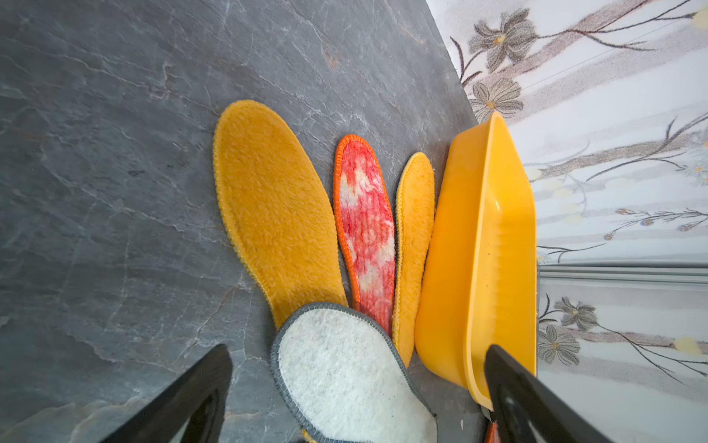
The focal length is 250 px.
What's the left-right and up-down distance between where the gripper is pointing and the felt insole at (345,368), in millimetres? 11 mm left, 85 mm down
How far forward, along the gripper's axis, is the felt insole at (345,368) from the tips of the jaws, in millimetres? 53 mm
